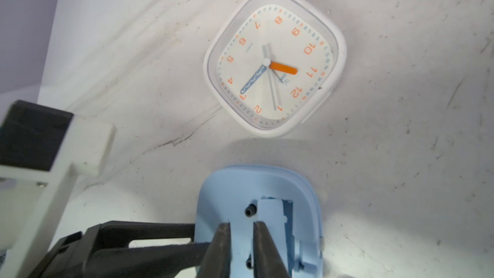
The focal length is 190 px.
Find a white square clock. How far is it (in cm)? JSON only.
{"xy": [274, 62], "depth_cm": 14.4}
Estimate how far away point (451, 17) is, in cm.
13.2
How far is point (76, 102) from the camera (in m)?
0.320
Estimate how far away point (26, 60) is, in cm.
39.7
